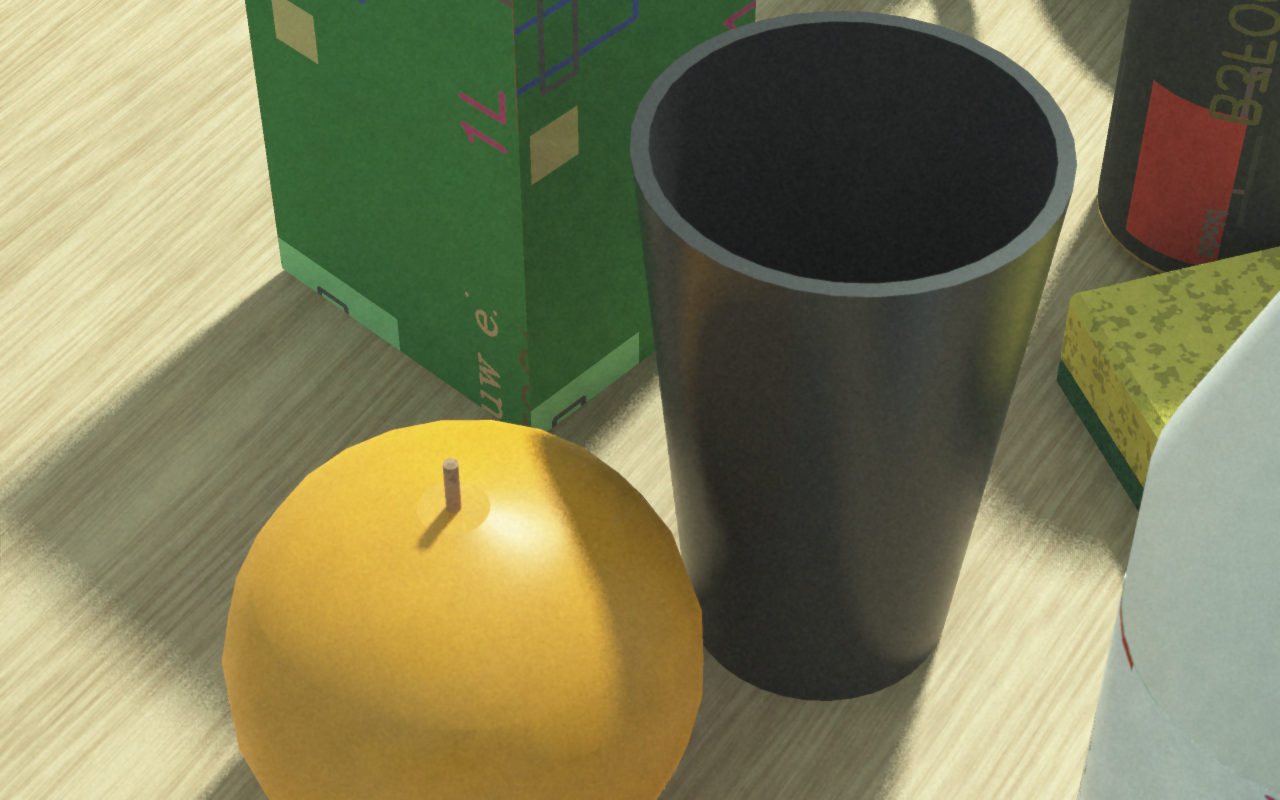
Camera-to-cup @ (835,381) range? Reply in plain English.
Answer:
Estimated at 0.390 m.
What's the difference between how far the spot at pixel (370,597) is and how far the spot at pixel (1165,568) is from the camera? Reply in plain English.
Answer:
0.081 m behind.
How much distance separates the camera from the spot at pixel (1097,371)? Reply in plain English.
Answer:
Looks like 0.498 m.
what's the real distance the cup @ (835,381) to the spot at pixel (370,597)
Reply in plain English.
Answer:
That's roughly 0.080 m.
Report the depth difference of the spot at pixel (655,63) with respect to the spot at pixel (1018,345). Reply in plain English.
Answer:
Close to 0.066 m.
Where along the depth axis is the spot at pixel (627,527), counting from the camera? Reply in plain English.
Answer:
The depth is 0.404 m.
